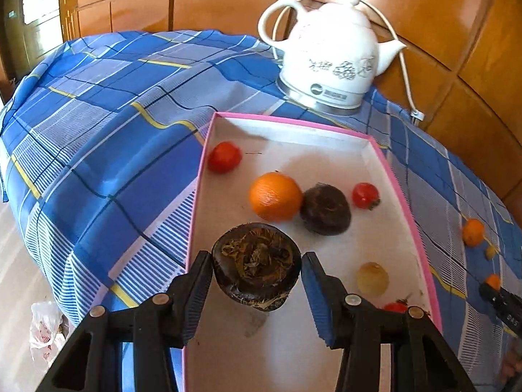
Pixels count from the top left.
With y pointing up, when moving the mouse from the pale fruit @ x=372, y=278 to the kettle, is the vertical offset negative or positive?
positive
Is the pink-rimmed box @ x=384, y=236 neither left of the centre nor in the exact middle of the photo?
yes
